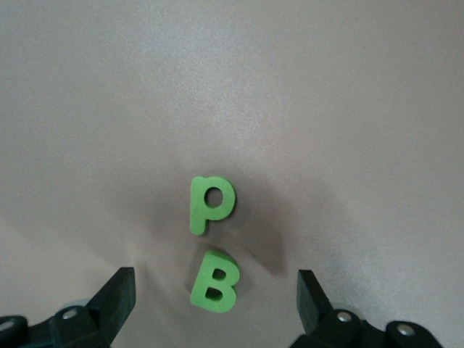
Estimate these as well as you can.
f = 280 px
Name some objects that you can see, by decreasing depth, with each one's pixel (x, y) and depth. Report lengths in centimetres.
- green letter B: [213, 290]; 16.4 cm
- green letter B: [201, 212]; 15.4 cm

